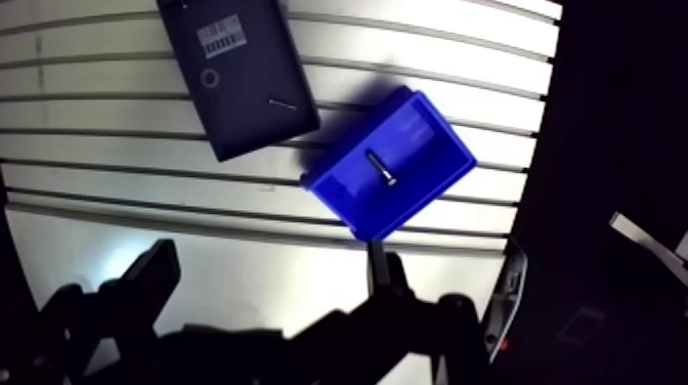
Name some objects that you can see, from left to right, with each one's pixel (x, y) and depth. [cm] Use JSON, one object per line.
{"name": "metal ring", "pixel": [210, 78], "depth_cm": 41.5}
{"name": "black plastic bin", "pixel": [239, 61], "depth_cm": 40.9}
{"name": "blue plastic bin", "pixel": [416, 143], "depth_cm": 46.0}

